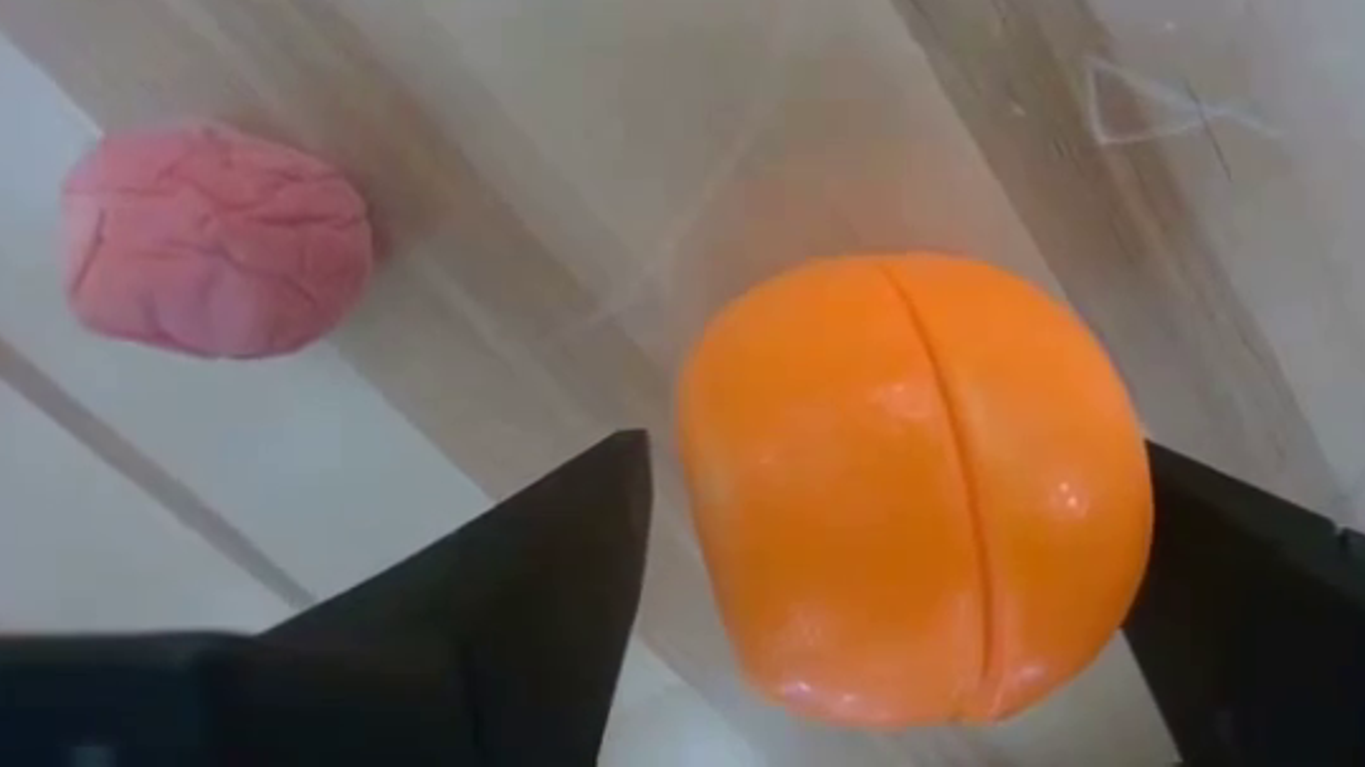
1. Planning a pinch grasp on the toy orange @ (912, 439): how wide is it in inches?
About 1.7 inches.
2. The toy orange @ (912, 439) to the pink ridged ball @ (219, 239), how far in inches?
About 3.0 inches.
